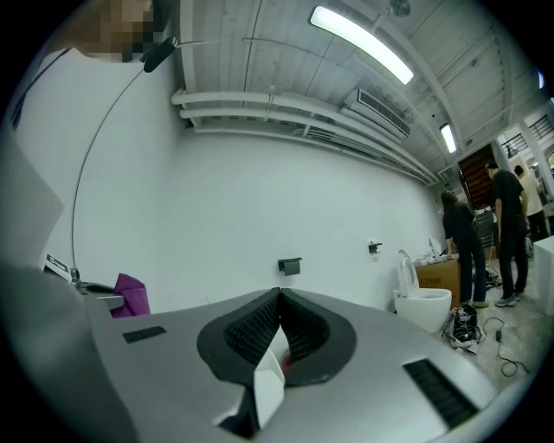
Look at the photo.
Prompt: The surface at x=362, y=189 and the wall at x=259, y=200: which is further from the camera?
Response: The farther one is the surface at x=362, y=189.

